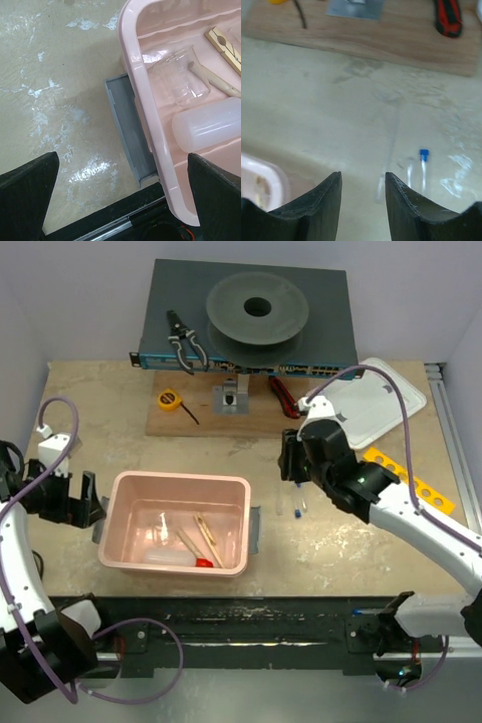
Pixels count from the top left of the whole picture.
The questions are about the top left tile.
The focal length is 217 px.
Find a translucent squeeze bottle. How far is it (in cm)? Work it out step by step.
Position in the image: (210, 124)
Edges: (224, 99), (231, 139)
Span in pixels = √((231 - 224)² + (139 - 99)²) = 41 px
Real span ≈ 5.9 cm
Depth = focal length · real span / span in pixels = 217 · 5.9 / 41 = 31.2 cm
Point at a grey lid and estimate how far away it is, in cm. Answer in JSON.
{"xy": [125, 125], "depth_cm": 19.1}
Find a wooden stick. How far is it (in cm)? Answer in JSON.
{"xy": [218, 83], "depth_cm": 34.0}
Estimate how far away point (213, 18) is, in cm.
28.9
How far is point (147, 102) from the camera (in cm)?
17.4
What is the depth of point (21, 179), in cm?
9.9
